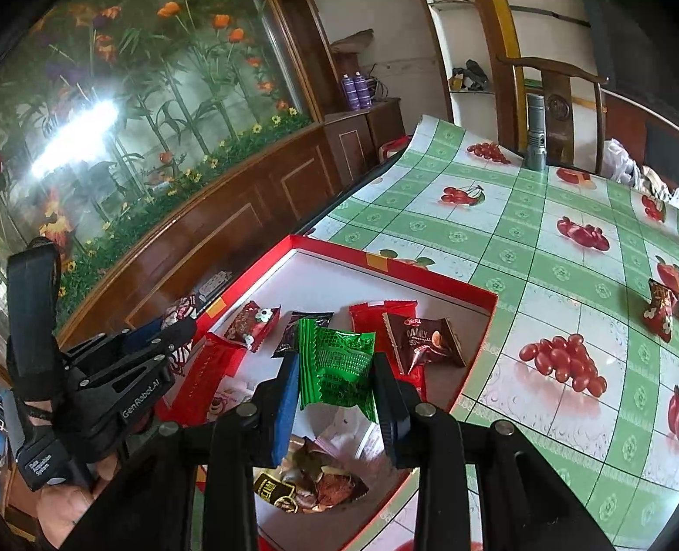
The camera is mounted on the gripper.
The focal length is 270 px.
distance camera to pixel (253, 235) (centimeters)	108.3
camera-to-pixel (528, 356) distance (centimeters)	17.4
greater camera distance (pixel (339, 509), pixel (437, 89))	pixel (437, 89)
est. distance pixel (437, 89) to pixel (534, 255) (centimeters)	144.8
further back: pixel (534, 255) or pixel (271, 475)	pixel (534, 255)
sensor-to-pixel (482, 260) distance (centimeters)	26.6
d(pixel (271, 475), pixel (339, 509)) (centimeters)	5.7
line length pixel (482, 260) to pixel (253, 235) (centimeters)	97.9
